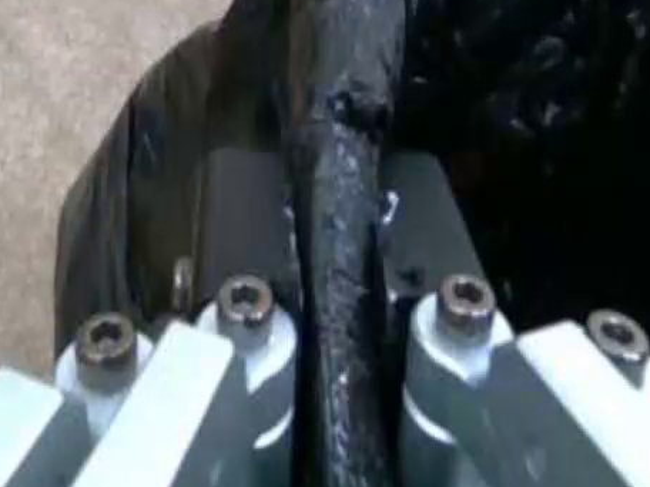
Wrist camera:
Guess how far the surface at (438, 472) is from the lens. 9.0 cm
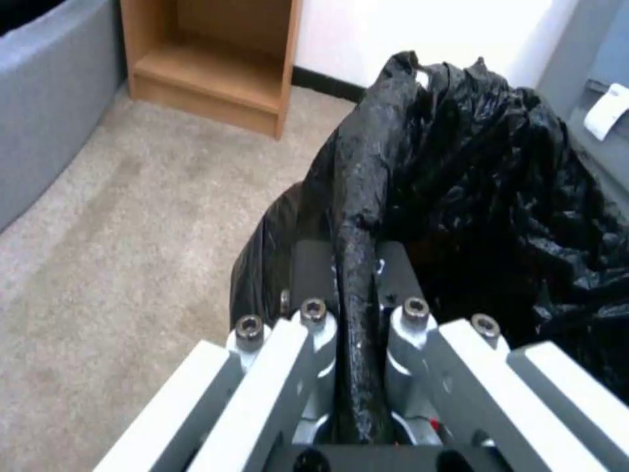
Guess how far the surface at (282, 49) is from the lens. 103.6 cm
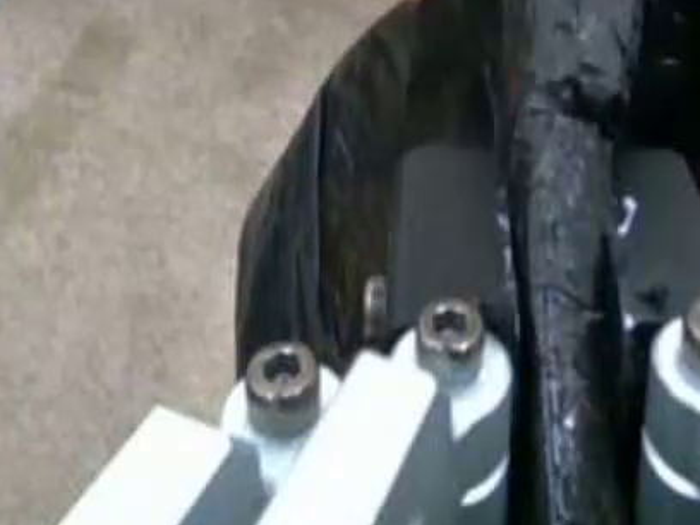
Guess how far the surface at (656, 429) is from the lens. 8.1 cm
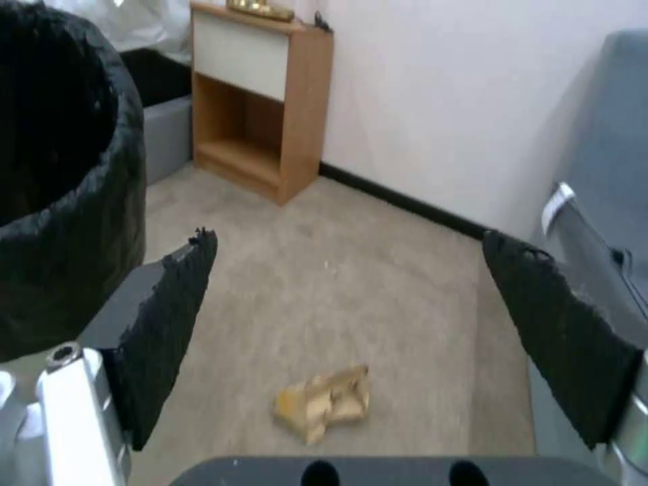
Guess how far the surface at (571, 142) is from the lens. 95.8 cm
